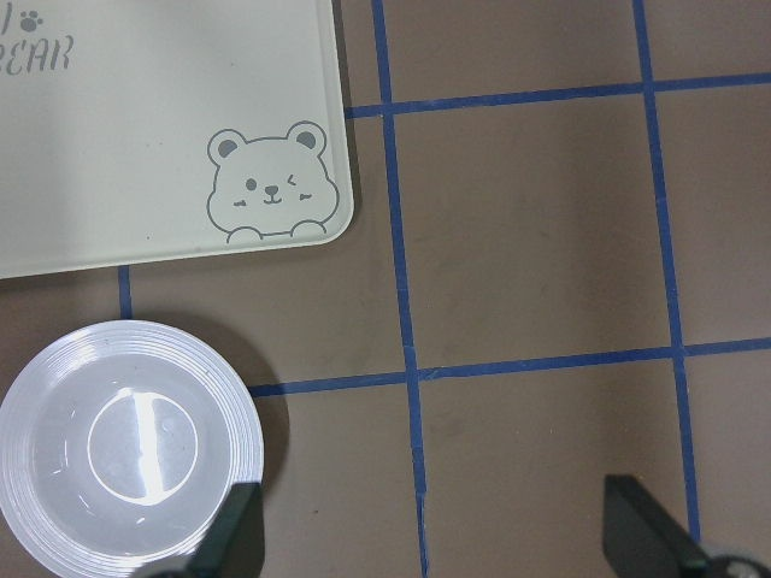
Direction to move the gripper sideways, away from the round plate at pixel (129,426): right.
The tray at pixel (172,129) is the target; the vertical direction the round plate at pixel (129,426) needs to travel in the image is up.
The gripper lines up with the tray at pixel (172,129) by moving to the left.
